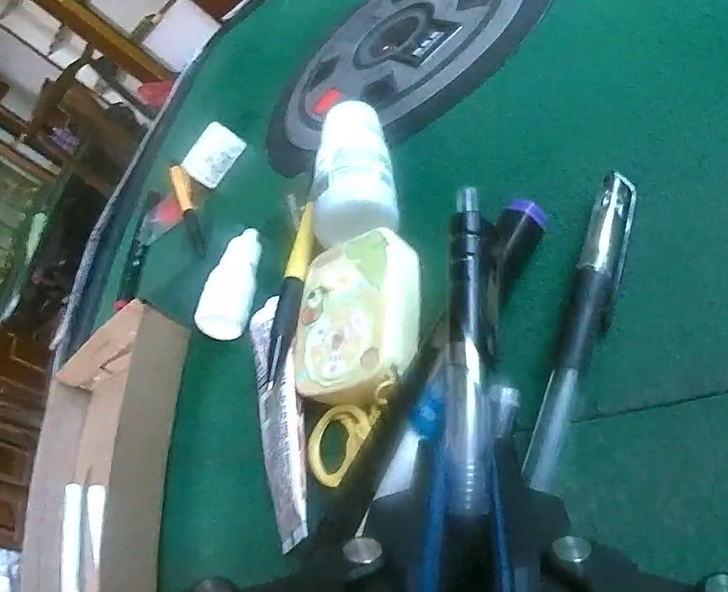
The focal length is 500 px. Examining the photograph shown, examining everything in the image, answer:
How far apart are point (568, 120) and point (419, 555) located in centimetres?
16.6

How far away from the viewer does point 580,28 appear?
19.6 centimetres

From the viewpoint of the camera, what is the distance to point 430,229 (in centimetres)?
19.9

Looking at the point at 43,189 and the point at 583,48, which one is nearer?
the point at 583,48

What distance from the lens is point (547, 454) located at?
0.403 feet

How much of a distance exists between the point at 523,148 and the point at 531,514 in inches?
5.71

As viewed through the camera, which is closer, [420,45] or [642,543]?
[642,543]

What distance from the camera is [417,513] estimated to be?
3.61 inches

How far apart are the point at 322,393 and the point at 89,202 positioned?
193.4 cm

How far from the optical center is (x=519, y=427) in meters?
0.138

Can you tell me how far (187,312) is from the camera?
320 millimetres

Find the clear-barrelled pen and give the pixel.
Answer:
[466, 422]

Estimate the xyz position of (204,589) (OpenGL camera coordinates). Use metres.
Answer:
(-0.029, -0.047, -0.070)

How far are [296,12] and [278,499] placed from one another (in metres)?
0.518

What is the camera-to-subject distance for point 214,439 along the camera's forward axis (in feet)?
0.788

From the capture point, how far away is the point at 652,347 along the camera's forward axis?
0.397 feet

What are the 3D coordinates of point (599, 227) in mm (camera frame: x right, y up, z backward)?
(70, 22, -138)

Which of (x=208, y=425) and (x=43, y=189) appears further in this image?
(x=43, y=189)
